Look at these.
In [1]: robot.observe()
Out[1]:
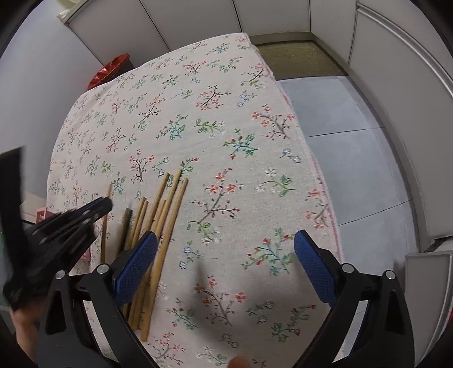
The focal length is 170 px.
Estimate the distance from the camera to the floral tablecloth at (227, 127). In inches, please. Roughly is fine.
roughly 9 inches
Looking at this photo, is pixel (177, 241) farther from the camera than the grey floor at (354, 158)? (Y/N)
N
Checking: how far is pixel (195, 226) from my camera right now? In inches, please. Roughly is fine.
roughly 7 inches
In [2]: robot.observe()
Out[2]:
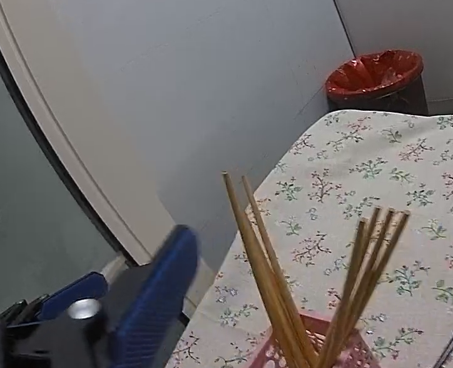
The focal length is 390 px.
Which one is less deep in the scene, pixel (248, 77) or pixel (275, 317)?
pixel (275, 317)
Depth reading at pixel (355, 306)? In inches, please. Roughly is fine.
roughly 9 inches
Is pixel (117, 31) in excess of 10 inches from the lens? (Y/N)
Y
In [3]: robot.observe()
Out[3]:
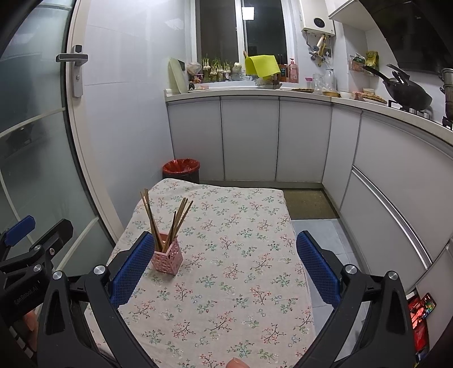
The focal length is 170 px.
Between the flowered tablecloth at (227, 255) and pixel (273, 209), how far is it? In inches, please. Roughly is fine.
roughly 11 inches
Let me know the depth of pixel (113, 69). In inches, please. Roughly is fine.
roughly 22 inches
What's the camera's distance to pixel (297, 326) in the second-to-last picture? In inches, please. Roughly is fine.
roughly 12 inches
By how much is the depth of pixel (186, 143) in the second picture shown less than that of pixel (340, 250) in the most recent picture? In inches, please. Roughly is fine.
4 inches
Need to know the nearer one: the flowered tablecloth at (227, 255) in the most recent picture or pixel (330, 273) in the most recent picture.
pixel (330, 273) in the most recent picture
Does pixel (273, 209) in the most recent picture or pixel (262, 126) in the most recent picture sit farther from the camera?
pixel (262, 126) in the most recent picture
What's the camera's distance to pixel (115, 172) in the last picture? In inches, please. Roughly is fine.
roughly 28 inches
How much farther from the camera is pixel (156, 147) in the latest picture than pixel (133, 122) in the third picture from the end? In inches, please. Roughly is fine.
32 inches
